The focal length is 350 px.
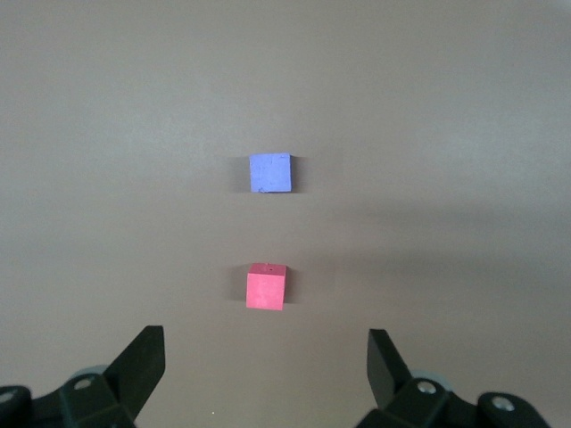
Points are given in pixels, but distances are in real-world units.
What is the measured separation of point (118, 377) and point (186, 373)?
1.964 ft

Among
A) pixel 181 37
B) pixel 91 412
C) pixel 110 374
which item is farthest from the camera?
pixel 181 37

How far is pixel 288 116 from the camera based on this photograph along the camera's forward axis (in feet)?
1.886

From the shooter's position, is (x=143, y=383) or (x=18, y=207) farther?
(x=18, y=207)

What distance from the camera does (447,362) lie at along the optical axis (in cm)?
62.5

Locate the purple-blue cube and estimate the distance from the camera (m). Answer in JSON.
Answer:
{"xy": [270, 172], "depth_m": 0.532}

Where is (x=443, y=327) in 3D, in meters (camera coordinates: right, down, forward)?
(0.279, 0.197, 0.616)

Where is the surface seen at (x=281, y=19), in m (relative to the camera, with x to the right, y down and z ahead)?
(-0.011, -0.320, 0.553)

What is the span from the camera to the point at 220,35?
0.560 metres

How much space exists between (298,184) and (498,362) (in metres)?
0.485

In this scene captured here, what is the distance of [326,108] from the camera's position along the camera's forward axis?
0.571 meters

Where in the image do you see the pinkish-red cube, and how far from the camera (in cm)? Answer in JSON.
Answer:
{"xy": [266, 286], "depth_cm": 55.7}

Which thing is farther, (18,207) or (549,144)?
(18,207)

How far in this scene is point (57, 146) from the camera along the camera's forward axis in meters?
0.594

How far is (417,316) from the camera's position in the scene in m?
0.615

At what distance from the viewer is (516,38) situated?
1.790 feet

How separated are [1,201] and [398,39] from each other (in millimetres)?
737

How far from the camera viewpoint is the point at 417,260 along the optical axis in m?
0.601

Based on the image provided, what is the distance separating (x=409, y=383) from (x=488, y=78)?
0.598m
